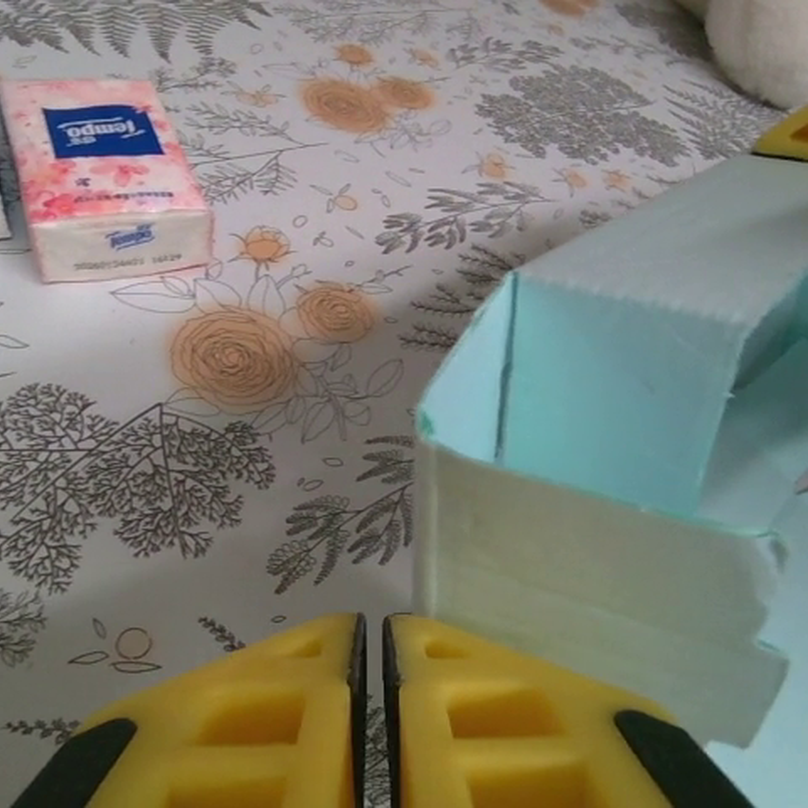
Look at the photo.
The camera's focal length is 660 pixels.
[request] How wide is the small pink carton where the fingers would close on it?
[reply] 5.1 cm
[request] Give the depth of the small pink carton relative to the camera.
[reply] 19.1 cm
